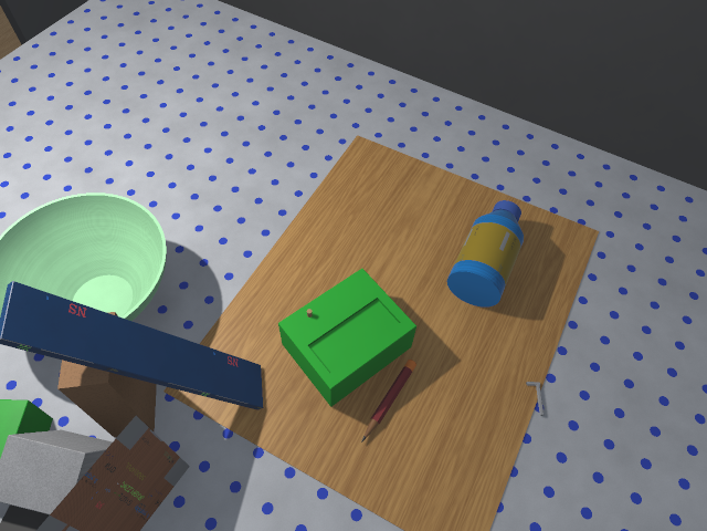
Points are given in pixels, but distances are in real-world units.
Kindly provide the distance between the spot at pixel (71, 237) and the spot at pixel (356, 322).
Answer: 0.306 metres
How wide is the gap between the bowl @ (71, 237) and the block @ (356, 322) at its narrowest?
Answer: 0.114 metres
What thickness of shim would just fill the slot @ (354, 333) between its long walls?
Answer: 0.034 metres
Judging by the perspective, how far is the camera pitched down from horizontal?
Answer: 57°
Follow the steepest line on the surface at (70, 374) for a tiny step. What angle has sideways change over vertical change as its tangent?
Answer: 90°
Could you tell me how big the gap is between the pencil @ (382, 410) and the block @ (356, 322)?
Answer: 0.010 metres
